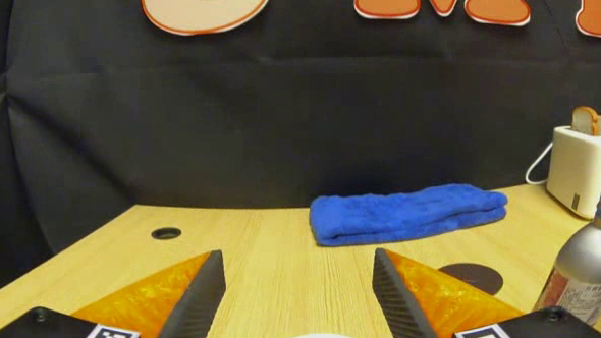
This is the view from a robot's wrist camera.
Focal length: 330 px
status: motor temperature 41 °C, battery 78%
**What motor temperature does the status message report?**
41 °C

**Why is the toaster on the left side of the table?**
It isn't; the toaster is on the right side of the table.

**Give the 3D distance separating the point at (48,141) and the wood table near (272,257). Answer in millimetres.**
547

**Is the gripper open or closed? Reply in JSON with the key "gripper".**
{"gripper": "open"}

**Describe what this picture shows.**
A gripper with orange-and-black fingers is over a light wooden table that holds a folded blue cloth, a toy-like white toaster with bread in it and part of a silvery bottle, with a black sheet hanging behind.

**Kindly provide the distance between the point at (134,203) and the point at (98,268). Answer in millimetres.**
296

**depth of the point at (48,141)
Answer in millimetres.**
554

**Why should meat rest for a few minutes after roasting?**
Resting helps the meat keep more of its juices when it is cut.

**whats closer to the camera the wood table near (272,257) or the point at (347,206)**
wood table near (272,257)

